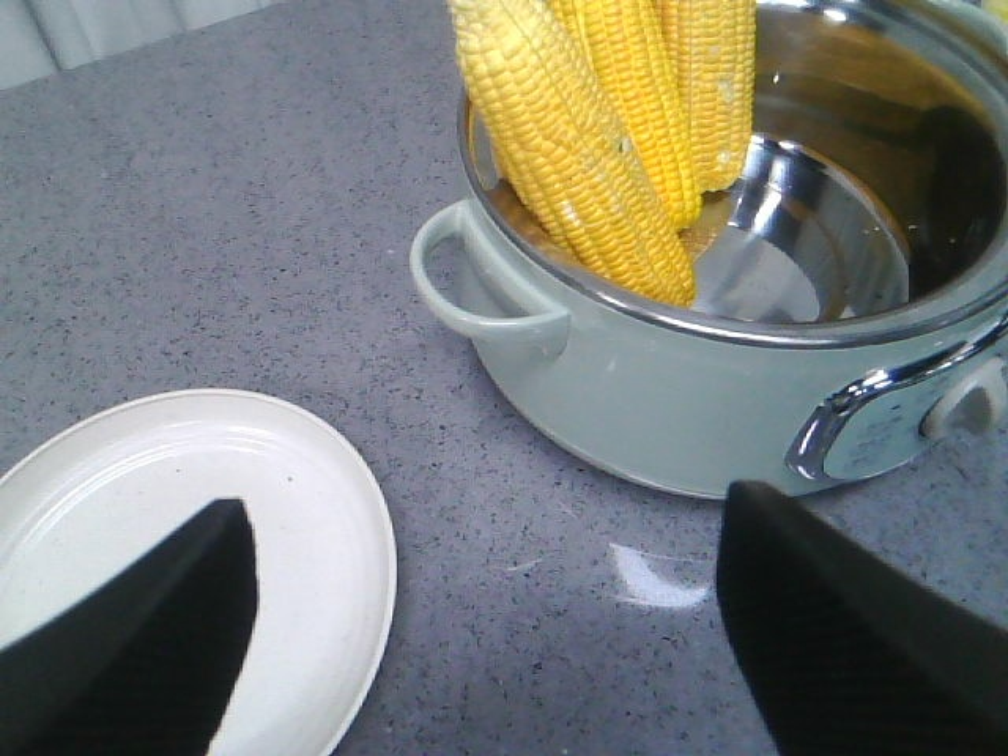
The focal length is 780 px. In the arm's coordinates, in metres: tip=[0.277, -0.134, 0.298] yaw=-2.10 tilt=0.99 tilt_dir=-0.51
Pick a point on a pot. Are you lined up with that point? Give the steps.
Pot: pixel (662, 392)
Where the gripper would land if lowered straight down: below the picture
Gap right in the picture ≈ 0.063 m
Gap up in the picture ≈ 0.106 m
Picture right, in the arm's axes = (cos(yaw), sin(yaw)) = (cos(-2.10), sin(-2.10)) = (-0.505, -0.863)
Picture up, in the arm's axes = (-sin(yaw), cos(yaw)) = (0.863, -0.505)
Move = gap right × picture right + gap up × picture up = 0.063 × (-0.505, -0.863) + 0.106 × (0.863, -0.505) = (0.060, -0.108) m
Goal = tip + move = (0.277, -0.134) + (0.060, -0.108) = (0.337, -0.242) m
Length of the move = √(0.060² + (-0.108)²) = 0.124 m
Lined up (within 0.02 m)? 0.124 ≥ 0.02, so no
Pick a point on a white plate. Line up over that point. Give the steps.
White plate: pixel (158, 473)
Where the gripper would land if lowered straight down: below the picture
Gap right in the picture ≈ -0.158 m
Gap up in the picture ≈ 0.122 m
Picture right, in the arm's axes = (cos(yaw), sin(yaw)) = (cos(-2.10), sin(-2.10)) = (-0.505, -0.863)
Picture up, in the arm's axes = (-sin(yaw), cos(yaw)) = (0.863, -0.505)
Move = gap right × picture right + gap up × picture up = -0.158 × (-0.505, -0.863) + 0.122 × (0.863, -0.505) = (0.185, 0.075) m
Goal = tip + move = (0.277, -0.134) + (0.185, 0.075) = (0.462, -0.059) m
Length of the move = √(0.185² + 0.075²) = 0.200 m
Lined up before moving (within 0.02 m)? 0.200 ≥ 0.02, so no
